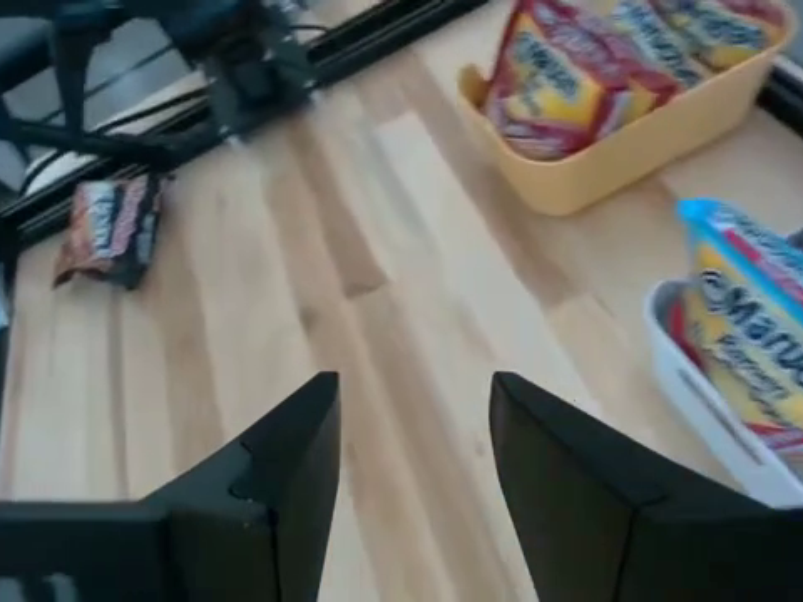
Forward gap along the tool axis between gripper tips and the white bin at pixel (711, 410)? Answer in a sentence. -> Along the gripper's pointing direction, the white bin at pixel (711, 410) lies ahead of the fingertips by 14.6 cm.
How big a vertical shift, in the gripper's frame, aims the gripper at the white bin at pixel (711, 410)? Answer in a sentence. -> The gripper-frame vertical offset from the gripper line to the white bin at pixel (711, 410) comes out to 9.4 cm down.
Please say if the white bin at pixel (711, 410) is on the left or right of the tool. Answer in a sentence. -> From the hand's current position, the white bin at pixel (711, 410) is to the right.
